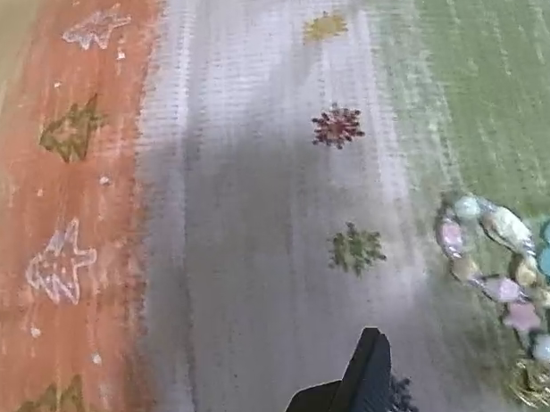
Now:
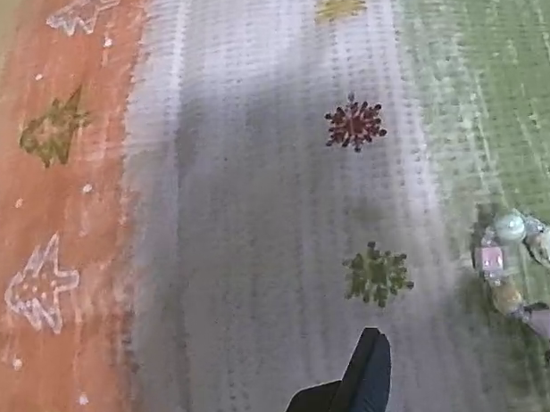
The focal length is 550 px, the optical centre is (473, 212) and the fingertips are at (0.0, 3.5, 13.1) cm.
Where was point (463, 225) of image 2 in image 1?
[429, 209]
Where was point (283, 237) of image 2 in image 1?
[276, 221]
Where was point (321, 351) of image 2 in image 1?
[307, 315]
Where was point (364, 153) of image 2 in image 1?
[345, 151]
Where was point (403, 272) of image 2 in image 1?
[377, 247]
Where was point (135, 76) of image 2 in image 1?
[146, 85]
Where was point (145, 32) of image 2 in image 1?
[154, 48]
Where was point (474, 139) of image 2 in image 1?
[439, 139]
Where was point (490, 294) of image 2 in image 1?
[450, 265]
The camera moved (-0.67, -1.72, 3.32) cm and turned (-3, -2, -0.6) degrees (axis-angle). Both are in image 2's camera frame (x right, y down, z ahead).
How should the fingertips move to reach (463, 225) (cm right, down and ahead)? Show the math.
Same point in image 1: (429, 209)
Lens distortion: small
Corrected for the turn = (429, 209) rotated by (3, 2, 0.6) degrees = (448, 180)
Shift in y = 180 − 225 = -45 px
Pixels from centre = 180 − 212 = -32 px
Depth = (focal length × move down − pixels from centre × move ahead) / shift = (550 × (-1.72) − (-32) × 3.32) / (-45) = (-946 − (-106.24)) / (-45) = -839.76 / (-45) = 18.7 cm
Right of the camera = (x − centre x) × depth / focal length = (463 − 473) × 18.7 / 550 = -0.3 cm
Down from the camera = (y − centre y) × depth / focal length = (225 − 212) × 18.7 / 550 = 0.4 cm
From the fingertips = (right, down, depth) − fingertips = (-0.3, 0.4, 18.7) − (0.0, 3.5, 13.1) = (-0.3, -3.1, 5.6) cm
Between the fingers? no
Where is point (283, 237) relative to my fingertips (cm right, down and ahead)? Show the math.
Same point in image 1: (276, 221)
Lens distortion: small
Corrected for the turn = (276, 221) rotated by (3, 2, 0.6) degrees = (297, 190)
Shift in y = 190 − 237 = -47 px
Pixels from centre = 190 − 212 = -22 px
Depth = (focal length × move down − pixels from centre × move ahead) / shift = (550 × (-1.72) − (-22) × 3.32) / (-47) = (-946 − (-73.04)) / (-47) = -872.96 / (-47) = 18.6 cm
Right of the camera ≈ -6.7 cm
Down from the camera ≈ 0.9 cm
From the fingertips = (right, down, depth) − fingertips = (-6.7, 0.9, 18.6) − (0.0, 3.5, 13.1) = (-6.7, -2.6, 5.5) cm
Between the fingers? no
